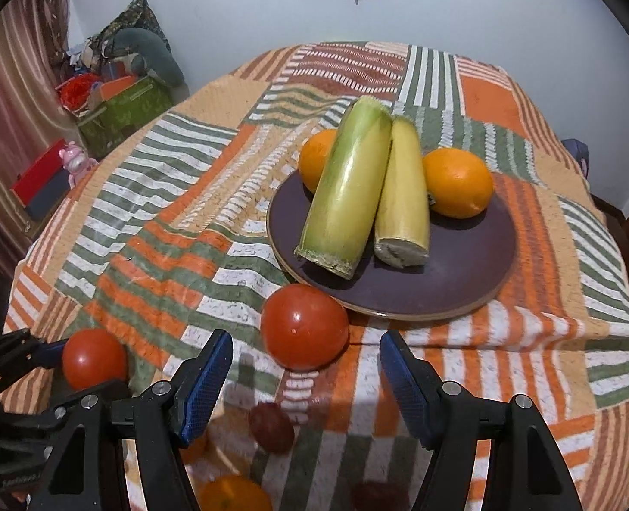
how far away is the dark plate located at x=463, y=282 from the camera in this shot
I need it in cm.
14.6
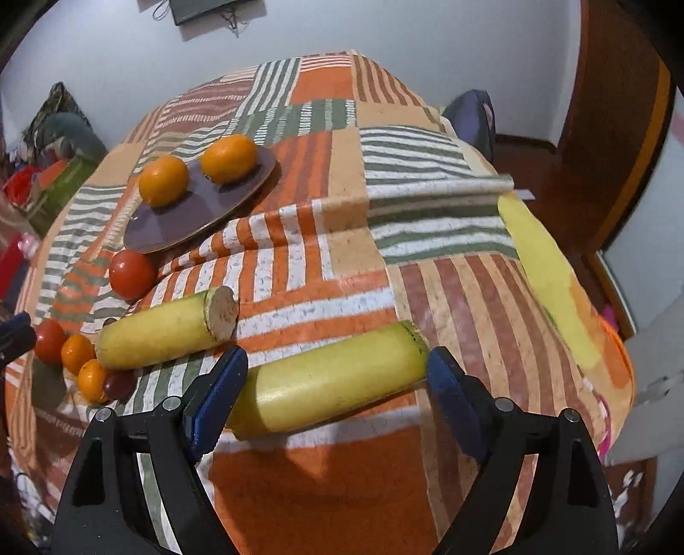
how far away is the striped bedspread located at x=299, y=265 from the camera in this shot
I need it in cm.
18.5
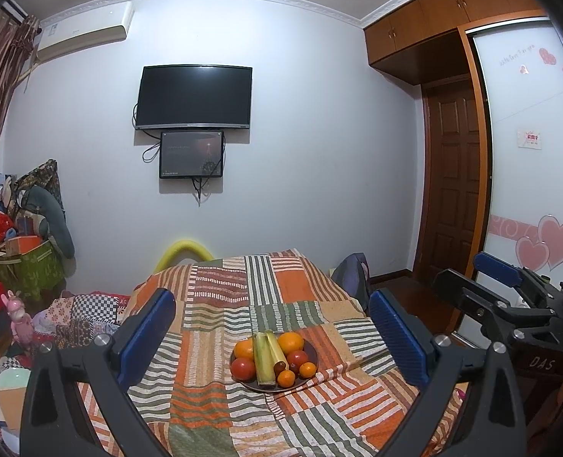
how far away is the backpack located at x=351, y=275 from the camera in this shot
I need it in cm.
166.9
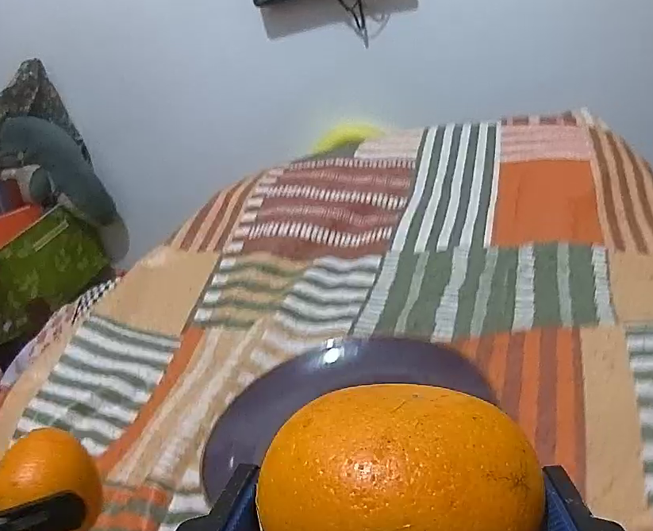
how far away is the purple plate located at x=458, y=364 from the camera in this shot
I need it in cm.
31.8
